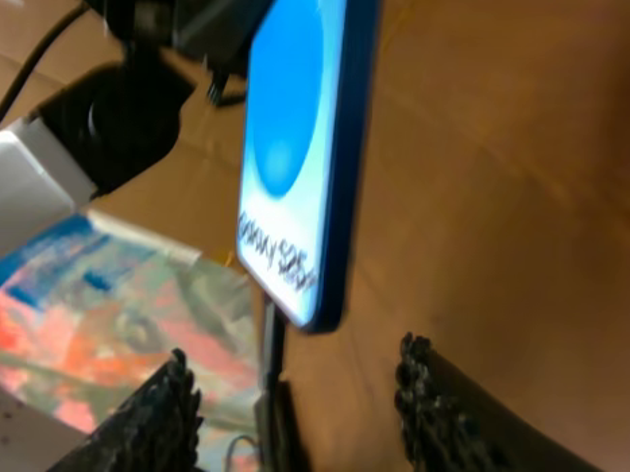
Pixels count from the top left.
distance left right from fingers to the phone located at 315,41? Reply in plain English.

From here, 0.007 metres to the right.

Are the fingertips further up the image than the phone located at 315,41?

No.

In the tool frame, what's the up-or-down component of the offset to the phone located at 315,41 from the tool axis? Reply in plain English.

Shift 0.068 metres up to line up.

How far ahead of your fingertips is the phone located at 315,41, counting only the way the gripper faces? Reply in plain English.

The phone located at 315,41: 0.028 metres.

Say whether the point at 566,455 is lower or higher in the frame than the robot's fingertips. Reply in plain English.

In the frame, the point at 566,455 appears lower than the robot's fingertips.

